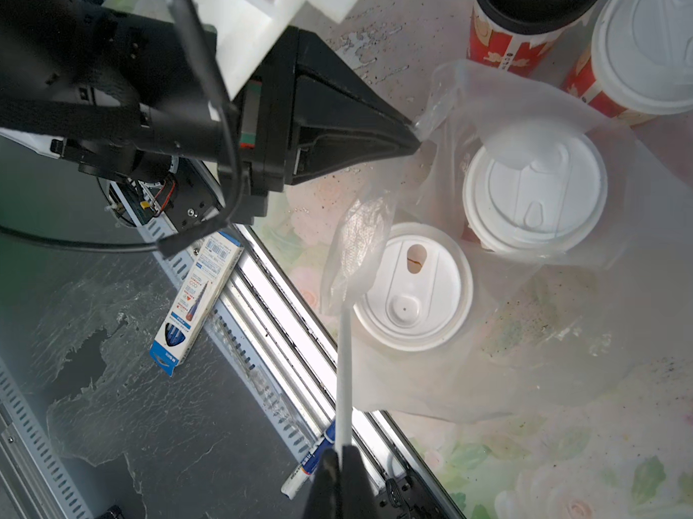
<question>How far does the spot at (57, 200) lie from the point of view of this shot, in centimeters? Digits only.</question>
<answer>51.4</answer>
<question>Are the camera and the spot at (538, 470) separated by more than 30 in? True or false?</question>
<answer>false</answer>
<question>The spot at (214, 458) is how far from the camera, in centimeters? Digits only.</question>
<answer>46.7</answer>
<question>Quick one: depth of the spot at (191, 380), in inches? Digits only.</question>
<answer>18.7</answer>
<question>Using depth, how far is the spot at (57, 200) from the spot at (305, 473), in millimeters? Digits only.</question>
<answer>532</answer>
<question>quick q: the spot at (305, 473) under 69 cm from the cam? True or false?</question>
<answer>true</answer>
